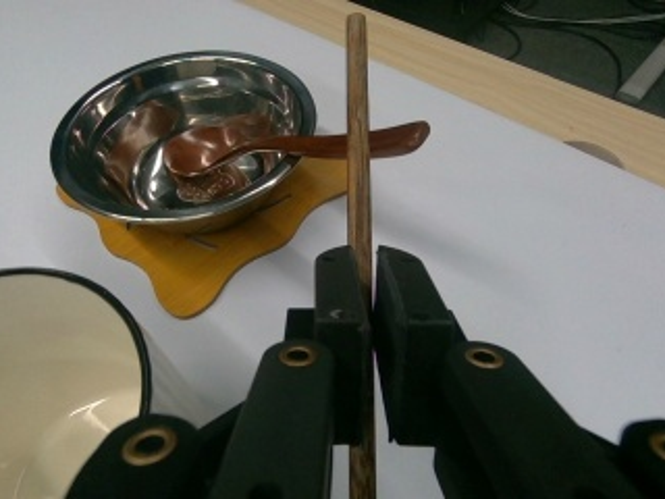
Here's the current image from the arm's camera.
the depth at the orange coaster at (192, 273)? 0.236 m
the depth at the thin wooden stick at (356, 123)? 0.121 m
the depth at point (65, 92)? 0.339 m
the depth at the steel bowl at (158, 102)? 0.275 m
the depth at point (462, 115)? 0.319 m
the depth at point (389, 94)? 0.334 m
